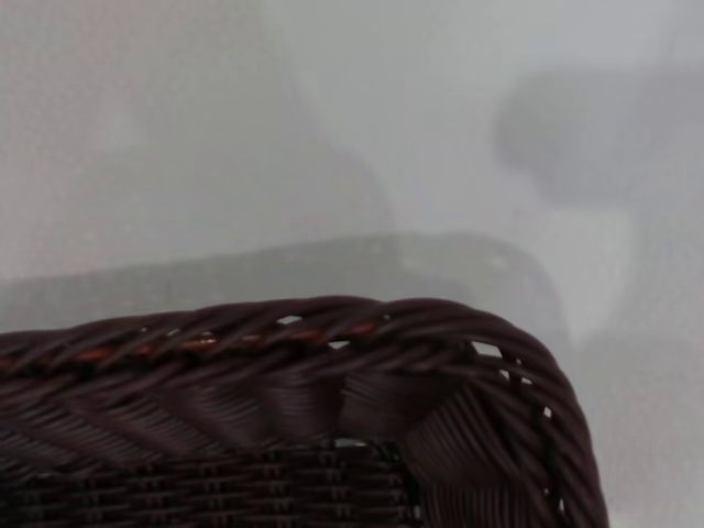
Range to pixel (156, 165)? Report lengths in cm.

26.1 centimeters.

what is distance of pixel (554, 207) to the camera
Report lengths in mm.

265 millimeters.

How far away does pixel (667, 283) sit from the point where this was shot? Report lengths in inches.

10.5 inches.

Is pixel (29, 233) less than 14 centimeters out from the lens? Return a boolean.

False

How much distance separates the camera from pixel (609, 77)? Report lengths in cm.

26.2 centimeters.

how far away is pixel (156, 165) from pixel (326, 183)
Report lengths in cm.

6.6 centimeters.

